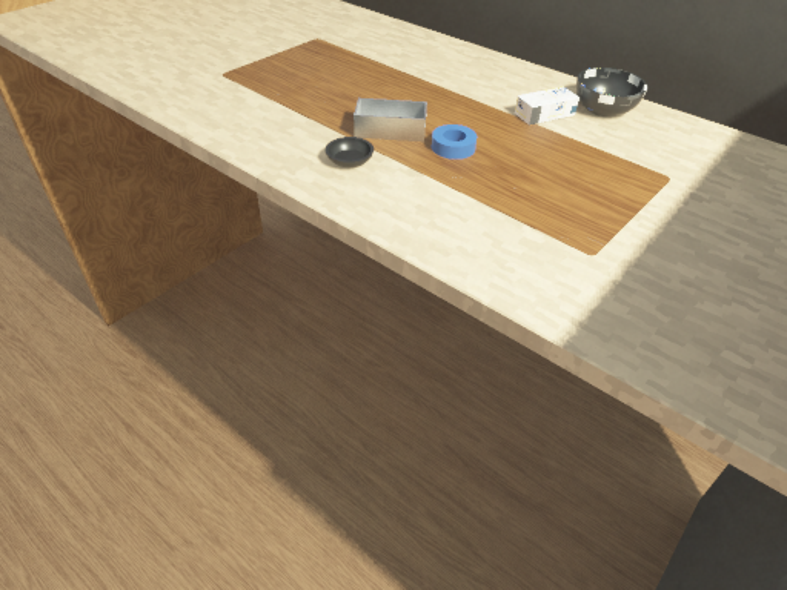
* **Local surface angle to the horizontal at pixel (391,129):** 90°
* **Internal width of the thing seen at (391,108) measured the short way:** 1.9 inches
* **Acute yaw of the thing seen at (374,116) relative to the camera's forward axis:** 87°
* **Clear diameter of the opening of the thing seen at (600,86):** 3.8 inches
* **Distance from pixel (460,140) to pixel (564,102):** 7.1 inches
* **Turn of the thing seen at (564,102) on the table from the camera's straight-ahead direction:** 64°
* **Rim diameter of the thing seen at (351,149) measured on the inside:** 2.2 inches
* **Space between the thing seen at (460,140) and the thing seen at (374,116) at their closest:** 0.5 inches
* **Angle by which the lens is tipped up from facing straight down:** 46°
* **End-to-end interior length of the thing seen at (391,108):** 3.7 inches
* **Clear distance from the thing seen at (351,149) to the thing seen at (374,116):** 1.0 inches
